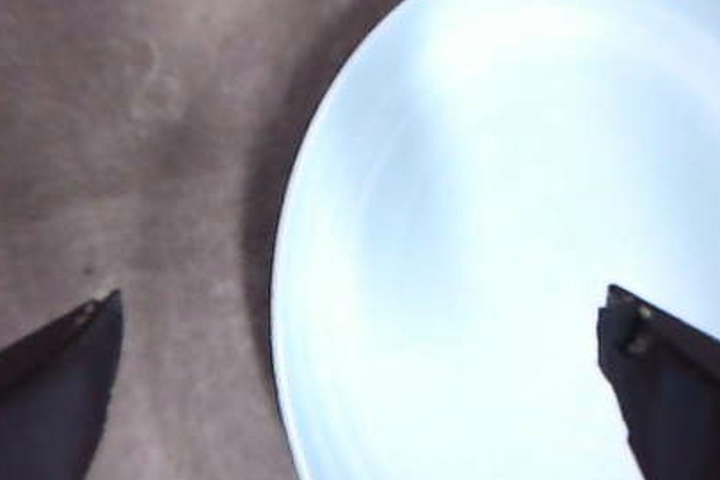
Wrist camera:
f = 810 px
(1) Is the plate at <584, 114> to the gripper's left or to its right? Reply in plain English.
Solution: Relative to my fingers, the plate at <584, 114> is on my right.
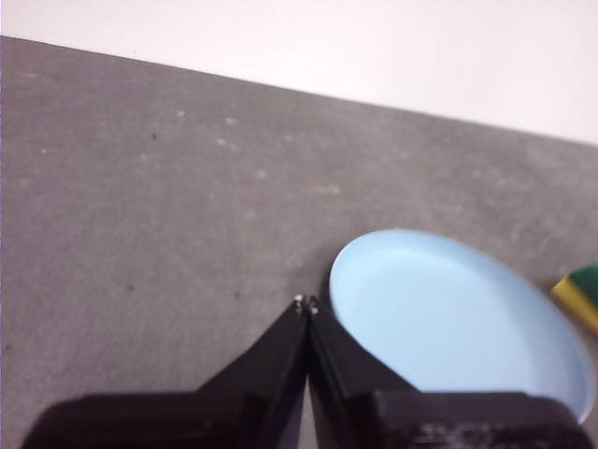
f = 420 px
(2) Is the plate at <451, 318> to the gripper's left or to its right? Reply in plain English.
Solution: Relative to my fingers, the plate at <451, 318> is on my right.
